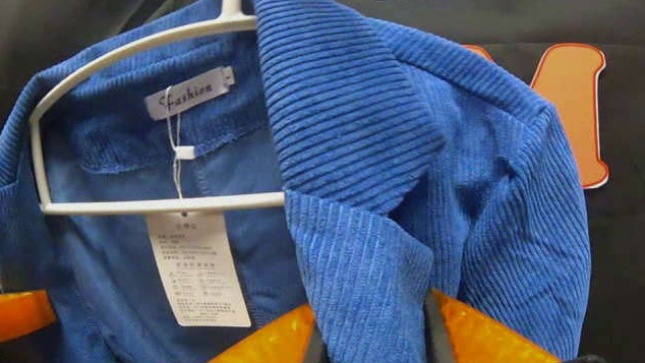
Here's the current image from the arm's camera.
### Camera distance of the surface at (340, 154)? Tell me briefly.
I'd estimate 11.1 centimeters.

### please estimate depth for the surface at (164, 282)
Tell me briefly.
I'd estimate 17.3 centimeters.

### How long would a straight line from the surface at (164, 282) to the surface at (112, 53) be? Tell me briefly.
Straight line: 14.9 centimeters.

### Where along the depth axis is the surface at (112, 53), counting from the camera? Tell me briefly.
About 13.6 centimeters.

